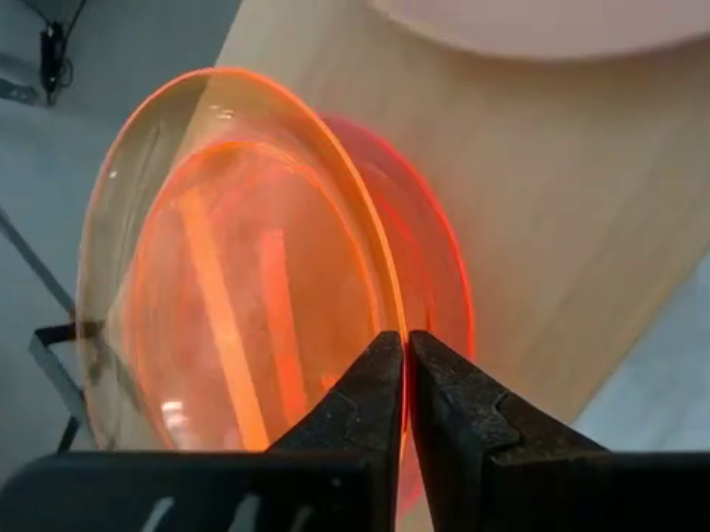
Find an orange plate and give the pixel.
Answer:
(247, 281)

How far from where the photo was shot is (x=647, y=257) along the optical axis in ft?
0.411

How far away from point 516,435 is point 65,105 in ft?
7.848

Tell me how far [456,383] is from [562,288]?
0.074 meters

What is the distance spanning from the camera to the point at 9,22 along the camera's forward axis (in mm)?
2200

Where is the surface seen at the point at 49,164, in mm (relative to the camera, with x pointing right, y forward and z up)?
(-1294, 2059, 430)

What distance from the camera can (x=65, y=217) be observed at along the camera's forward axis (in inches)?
78.35

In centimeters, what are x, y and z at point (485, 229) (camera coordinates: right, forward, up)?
(4.1, 14.8, 1.1)

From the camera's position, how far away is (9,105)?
223.3cm

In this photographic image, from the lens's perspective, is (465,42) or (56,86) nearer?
(465,42)

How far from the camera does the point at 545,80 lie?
5.53 inches

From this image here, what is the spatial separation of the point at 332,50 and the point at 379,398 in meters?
0.146

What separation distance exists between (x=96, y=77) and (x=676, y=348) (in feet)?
7.127

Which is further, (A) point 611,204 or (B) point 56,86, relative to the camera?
(B) point 56,86

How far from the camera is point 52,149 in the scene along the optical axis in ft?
6.714

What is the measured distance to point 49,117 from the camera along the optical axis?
81.15 inches

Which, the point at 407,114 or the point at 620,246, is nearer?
the point at 620,246

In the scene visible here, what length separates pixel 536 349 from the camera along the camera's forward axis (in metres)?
0.139
